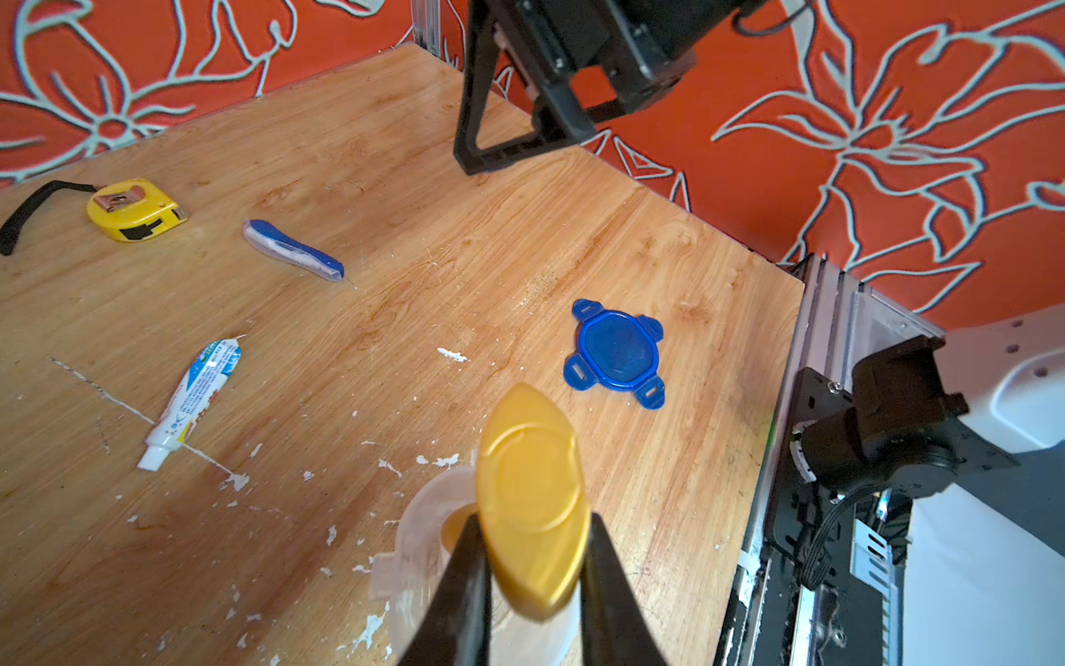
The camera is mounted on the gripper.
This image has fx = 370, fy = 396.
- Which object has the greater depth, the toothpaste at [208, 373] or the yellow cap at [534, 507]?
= toothpaste
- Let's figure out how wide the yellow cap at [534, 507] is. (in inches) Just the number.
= 1.0
